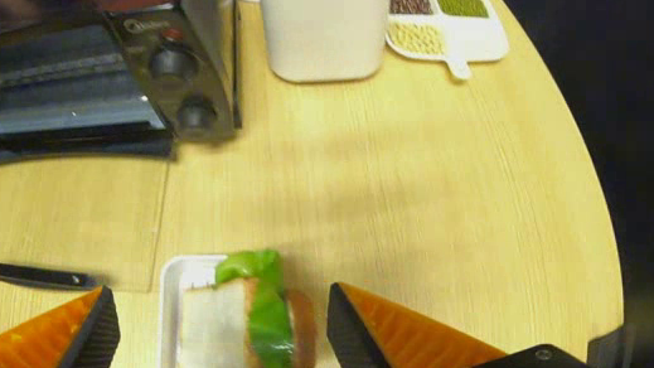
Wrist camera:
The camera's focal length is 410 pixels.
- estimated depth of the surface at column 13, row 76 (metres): 0.37
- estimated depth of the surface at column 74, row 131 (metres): 0.35
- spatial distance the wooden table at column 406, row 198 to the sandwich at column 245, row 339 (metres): 0.23
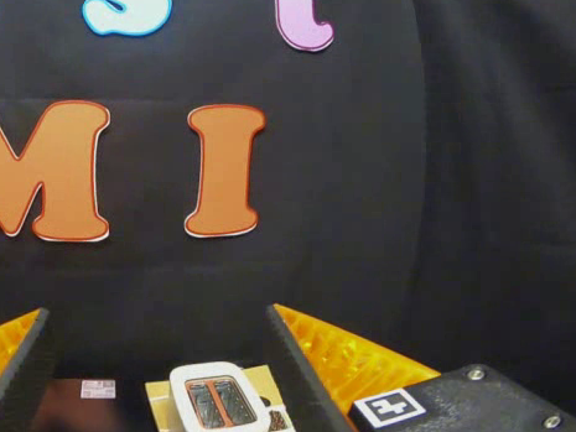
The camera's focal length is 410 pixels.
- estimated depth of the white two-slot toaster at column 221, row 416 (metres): 0.53
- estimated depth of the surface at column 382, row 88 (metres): 0.99
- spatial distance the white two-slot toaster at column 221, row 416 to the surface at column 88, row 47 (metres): 0.78
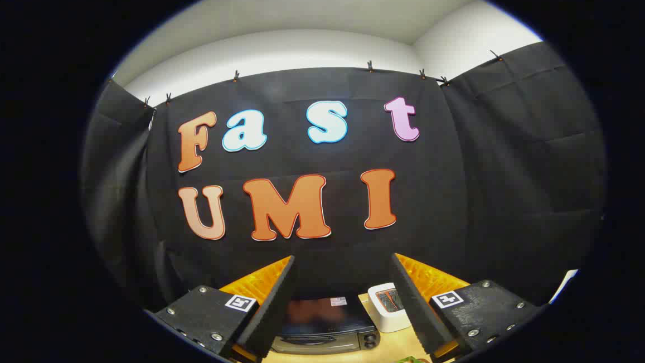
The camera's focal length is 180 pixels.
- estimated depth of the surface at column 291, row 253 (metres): 0.75
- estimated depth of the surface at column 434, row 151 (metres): 0.85
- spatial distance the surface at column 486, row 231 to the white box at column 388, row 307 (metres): 0.78
